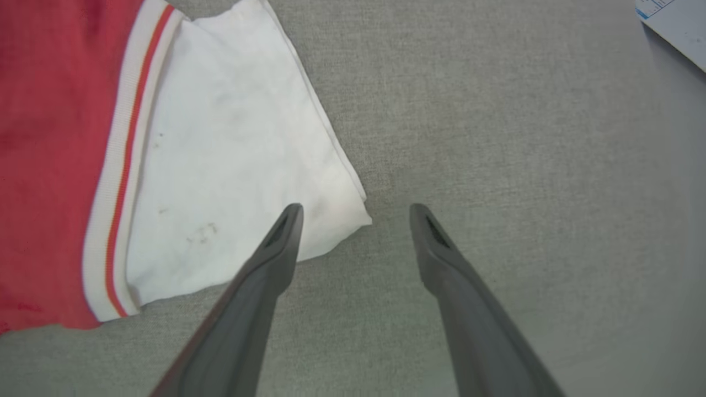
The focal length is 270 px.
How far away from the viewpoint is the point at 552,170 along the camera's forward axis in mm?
156

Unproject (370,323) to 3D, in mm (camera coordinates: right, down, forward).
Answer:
(10, 66, 138)

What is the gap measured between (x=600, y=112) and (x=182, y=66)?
24.3 cm

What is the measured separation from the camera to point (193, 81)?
131mm

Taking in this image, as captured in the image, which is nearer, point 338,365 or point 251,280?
point 251,280

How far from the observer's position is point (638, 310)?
0.15m

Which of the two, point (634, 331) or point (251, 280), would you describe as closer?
point (251, 280)

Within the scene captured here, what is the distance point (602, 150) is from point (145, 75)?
25.9 centimetres

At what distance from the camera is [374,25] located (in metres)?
0.15

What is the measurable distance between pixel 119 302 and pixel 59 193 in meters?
0.06

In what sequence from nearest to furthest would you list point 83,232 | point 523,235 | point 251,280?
1. point 251,280
2. point 83,232
3. point 523,235

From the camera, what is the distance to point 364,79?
0.15 m

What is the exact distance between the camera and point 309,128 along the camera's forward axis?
0.14 m

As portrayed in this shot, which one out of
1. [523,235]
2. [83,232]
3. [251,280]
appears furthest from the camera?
[523,235]

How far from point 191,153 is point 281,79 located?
59 mm

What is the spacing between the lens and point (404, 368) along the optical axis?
137mm

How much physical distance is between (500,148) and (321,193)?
0.345ft

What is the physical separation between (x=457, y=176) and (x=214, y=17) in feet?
0.51

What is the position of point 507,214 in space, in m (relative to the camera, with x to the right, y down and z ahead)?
(0.089, 0.011, 0.151)

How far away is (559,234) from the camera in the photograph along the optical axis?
0.15 metres

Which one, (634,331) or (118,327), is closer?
(118,327)

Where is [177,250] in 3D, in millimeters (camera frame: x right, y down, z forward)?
(-83, 26, 126)

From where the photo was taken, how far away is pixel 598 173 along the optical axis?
0.16m
